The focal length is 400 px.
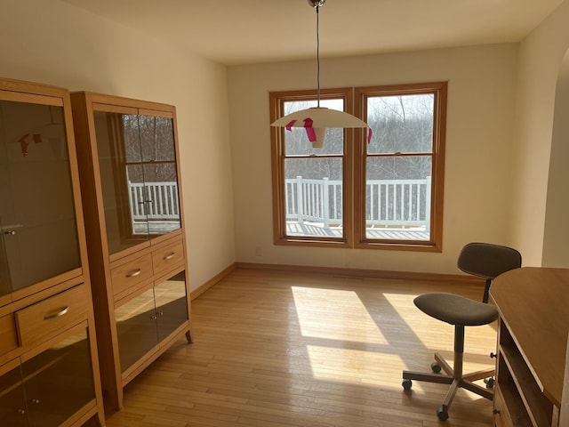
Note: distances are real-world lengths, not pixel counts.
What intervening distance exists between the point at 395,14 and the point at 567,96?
1415 mm

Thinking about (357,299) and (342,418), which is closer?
(342,418)

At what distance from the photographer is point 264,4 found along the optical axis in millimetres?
2826

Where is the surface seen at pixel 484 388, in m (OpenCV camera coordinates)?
(1.28, 1.11, 2.54)

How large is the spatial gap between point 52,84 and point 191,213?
76.7 inches

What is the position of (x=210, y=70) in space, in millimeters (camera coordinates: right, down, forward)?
(-862, -1656, 4625)

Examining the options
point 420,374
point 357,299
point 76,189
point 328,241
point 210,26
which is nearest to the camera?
point 76,189

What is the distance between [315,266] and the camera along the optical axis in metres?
5.12

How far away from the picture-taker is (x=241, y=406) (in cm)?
251

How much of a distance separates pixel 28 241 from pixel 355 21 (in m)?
2.85

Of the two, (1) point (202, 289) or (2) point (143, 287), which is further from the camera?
(1) point (202, 289)

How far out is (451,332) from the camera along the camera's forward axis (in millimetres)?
3447

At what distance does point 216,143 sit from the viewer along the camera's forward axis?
190 inches

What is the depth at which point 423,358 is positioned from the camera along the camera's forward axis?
301 cm

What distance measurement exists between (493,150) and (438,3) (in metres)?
2.04

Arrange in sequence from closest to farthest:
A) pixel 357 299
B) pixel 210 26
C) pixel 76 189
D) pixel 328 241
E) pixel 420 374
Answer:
pixel 76 189 → pixel 420 374 → pixel 210 26 → pixel 357 299 → pixel 328 241

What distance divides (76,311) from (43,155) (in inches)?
33.5

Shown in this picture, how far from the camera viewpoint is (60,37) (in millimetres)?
2652

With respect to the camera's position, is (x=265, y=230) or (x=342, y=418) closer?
(x=342, y=418)

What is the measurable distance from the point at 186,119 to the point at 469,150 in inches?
122

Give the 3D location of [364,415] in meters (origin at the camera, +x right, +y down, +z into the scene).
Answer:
(0.48, 1.21, 2.39)

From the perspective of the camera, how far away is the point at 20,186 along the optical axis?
1992 millimetres

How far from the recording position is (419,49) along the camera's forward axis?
4.31m
